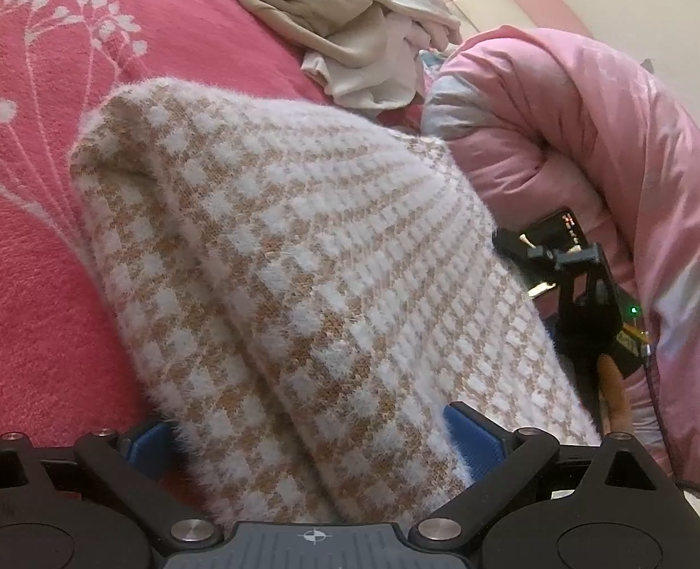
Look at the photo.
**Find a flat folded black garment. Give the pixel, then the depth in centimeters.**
Not in view

**What depth does the camera see the fuzzy tan-and-white checked knit sweater at 291,290 at? Answer in centimeters.**
11.4

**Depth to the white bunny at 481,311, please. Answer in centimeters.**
No white bunny in view

**Is there a crumpled beige garment in this image? (Y/N)**
Y

